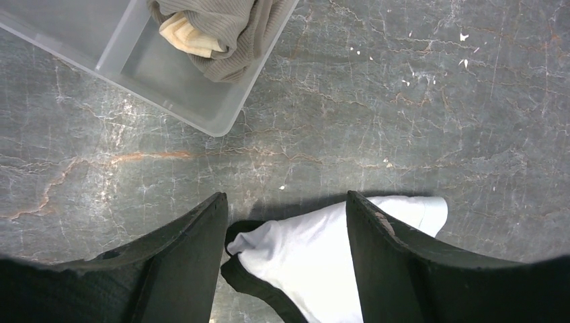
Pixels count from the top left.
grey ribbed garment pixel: x=222, y=30
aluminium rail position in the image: not in frame
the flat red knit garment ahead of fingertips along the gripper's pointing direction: flat red knit garment not visible
